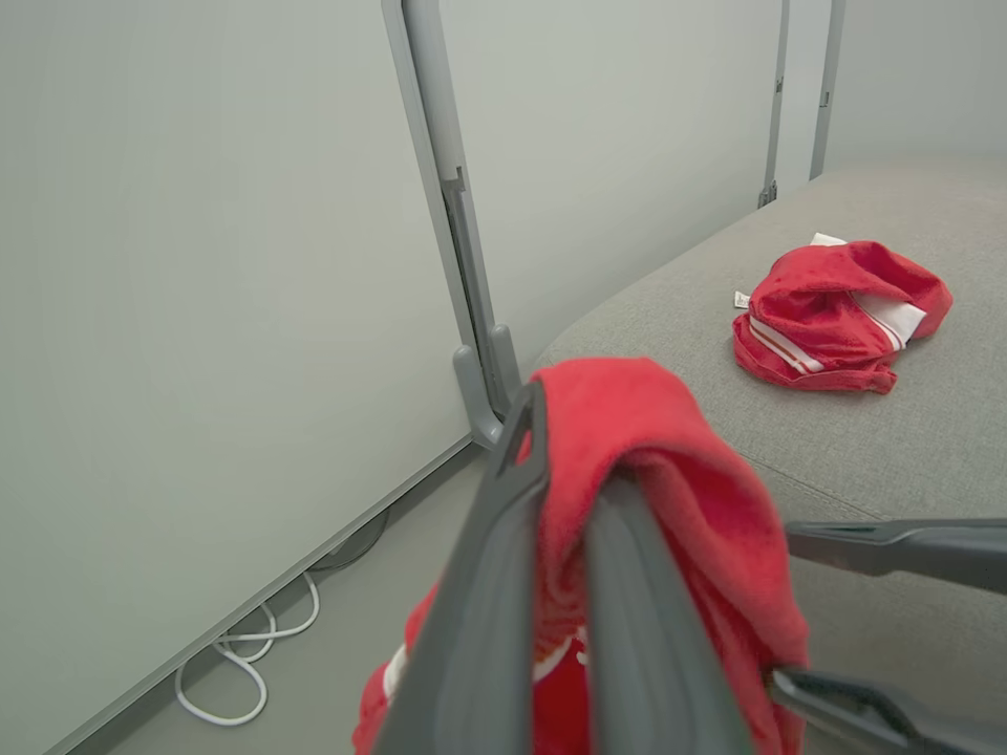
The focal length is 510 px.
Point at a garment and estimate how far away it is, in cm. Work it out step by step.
Location: (844, 300)
Endpoints: (769, 274), (894, 359)
Span in pixels = √((894 - 769)² + (359 - 274)²) = 151 px
Actual span ≈ 12.3 cm
Distance from the camera = focal length · actual span / span in pixels = 510 · 12.3 / 151 = 41.5 cm
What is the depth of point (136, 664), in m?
0.561
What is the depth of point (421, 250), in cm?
70.4
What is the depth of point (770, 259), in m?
0.648
